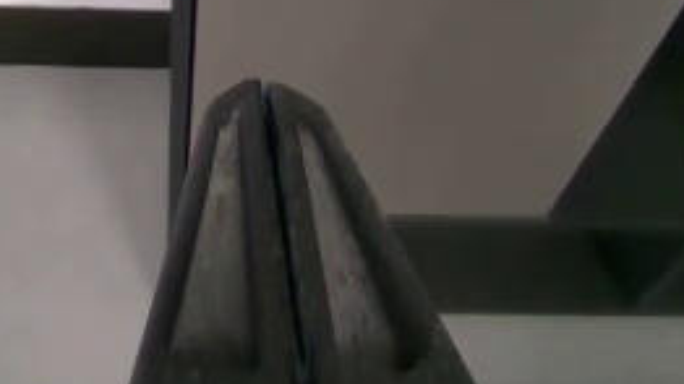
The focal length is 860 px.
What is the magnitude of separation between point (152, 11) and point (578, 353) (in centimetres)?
35.9

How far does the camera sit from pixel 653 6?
0.355 metres

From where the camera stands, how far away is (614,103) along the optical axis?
15.94 inches

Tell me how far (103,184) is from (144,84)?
0.095 meters

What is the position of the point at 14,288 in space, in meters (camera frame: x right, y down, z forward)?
(-0.202, 0.060, 0.506)

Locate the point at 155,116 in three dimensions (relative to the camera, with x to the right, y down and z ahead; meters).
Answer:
(-0.135, -0.055, 0.607)

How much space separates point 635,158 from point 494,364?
0.149 metres

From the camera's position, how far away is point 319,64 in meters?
0.349

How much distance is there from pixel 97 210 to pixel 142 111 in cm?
9.1

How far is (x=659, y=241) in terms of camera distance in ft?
1.792

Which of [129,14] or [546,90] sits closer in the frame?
[546,90]

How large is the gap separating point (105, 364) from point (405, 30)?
27.8cm

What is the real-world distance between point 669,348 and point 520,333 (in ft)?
0.314

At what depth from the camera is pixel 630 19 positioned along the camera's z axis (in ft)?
1.180

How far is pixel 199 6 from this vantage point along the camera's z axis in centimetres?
31.2

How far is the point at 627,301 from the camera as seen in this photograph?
576mm

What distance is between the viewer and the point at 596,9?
35.0 cm

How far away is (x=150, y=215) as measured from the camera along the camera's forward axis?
558mm

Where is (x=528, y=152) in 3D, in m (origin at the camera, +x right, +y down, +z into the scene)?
(0.087, -0.019, 0.425)
